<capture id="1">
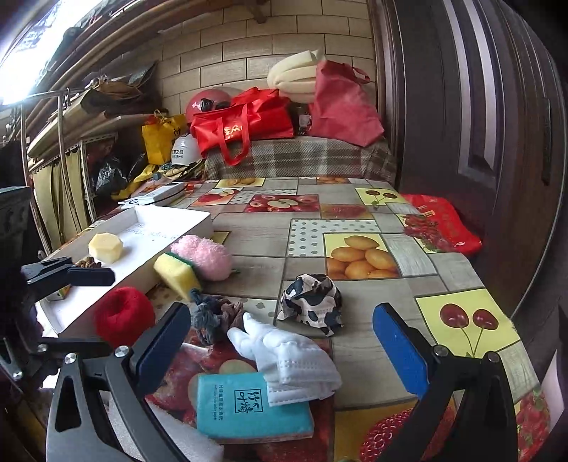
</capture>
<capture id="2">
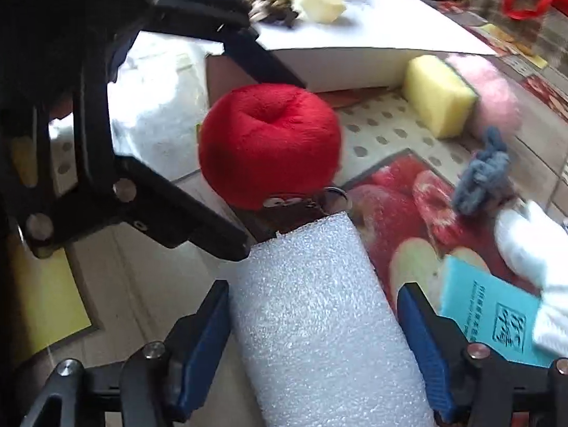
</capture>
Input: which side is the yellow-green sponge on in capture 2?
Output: right
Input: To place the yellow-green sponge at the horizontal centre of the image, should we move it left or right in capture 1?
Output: right
